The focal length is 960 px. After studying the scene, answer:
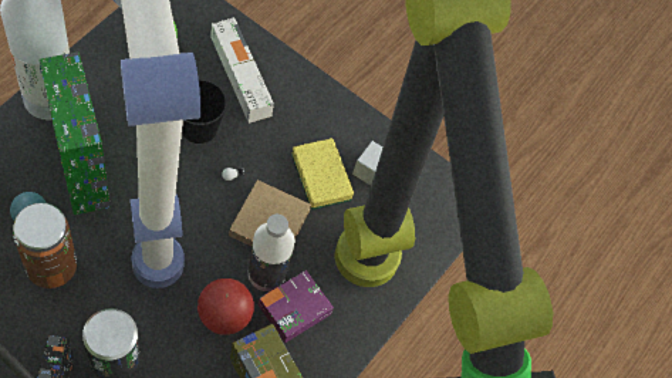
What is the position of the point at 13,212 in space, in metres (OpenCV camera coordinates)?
(-0.485, 0.035, 1.405)

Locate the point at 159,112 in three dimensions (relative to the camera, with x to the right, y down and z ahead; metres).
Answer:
(-0.156, -0.067, 0.840)

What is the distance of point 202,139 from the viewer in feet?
5.07

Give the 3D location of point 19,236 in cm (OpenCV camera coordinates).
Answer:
(-43.6, 6.5, 128.4)

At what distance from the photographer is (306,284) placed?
143.7 centimetres

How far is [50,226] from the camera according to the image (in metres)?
1.30

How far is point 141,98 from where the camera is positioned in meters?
0.83

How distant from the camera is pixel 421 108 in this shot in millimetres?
1118

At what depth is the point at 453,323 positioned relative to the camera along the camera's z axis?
3.465 ft

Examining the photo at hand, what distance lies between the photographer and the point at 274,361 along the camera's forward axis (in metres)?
1.33

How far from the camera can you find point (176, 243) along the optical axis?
143.1cm

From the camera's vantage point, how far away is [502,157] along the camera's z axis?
39.54 inches
